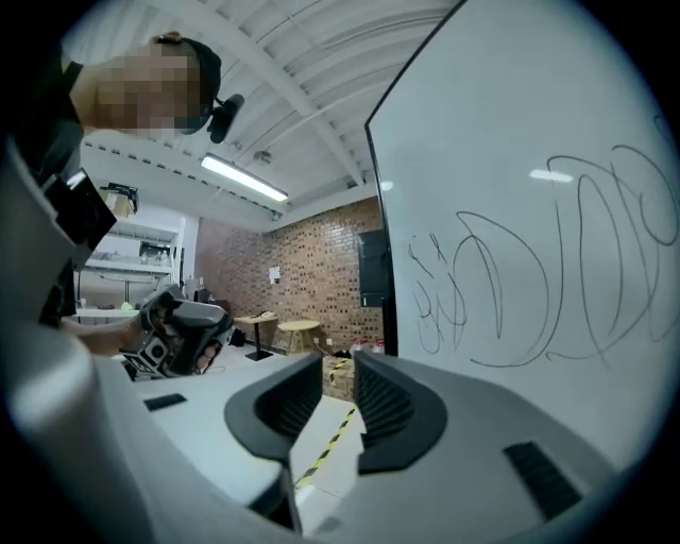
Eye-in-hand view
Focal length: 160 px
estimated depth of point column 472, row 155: 0.5 ft
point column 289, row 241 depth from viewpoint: 9.3 ft
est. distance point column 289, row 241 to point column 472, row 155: 9.6 ft
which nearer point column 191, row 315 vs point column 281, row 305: Point column 191, row 315
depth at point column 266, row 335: 9.8 ft
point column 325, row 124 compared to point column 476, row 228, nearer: Point column 476, row 228
